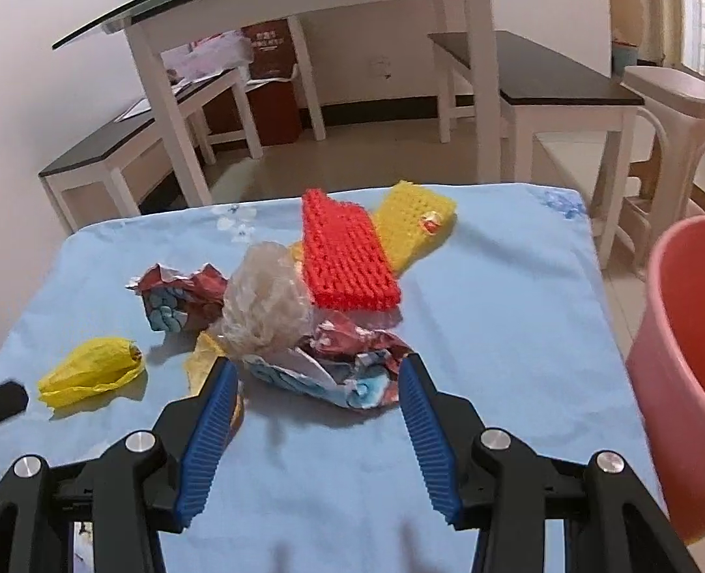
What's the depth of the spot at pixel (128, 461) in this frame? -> 67 millimeters from the camera.
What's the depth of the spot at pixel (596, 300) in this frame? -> 228 millimeters from the camera.
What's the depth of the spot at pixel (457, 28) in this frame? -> 1381 millimeters from the camera.
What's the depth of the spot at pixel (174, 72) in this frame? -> 1357 millimeters from the camera.
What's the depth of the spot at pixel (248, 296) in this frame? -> 196 millimeters from the camera.
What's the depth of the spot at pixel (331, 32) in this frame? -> 1547 millimeters from the camera.
